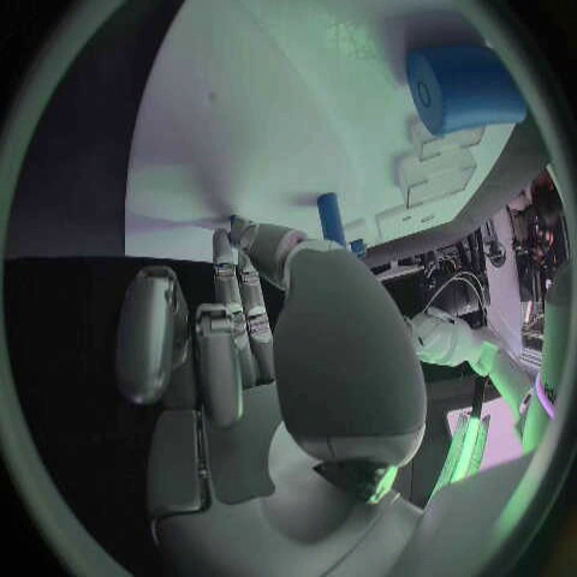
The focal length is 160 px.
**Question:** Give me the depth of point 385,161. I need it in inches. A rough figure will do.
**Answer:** Looks like 4 inches.

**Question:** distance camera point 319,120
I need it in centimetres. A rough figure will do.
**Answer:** I'd estimate 6 centimetres.

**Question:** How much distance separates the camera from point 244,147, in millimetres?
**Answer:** Its depth is about 67 millimetres.

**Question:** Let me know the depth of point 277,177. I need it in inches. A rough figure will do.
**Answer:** It's roughly 4 inches from the lens.

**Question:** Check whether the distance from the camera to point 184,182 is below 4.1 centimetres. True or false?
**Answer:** false

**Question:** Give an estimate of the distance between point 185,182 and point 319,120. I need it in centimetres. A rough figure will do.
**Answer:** About 8 centimetres, straight-line.

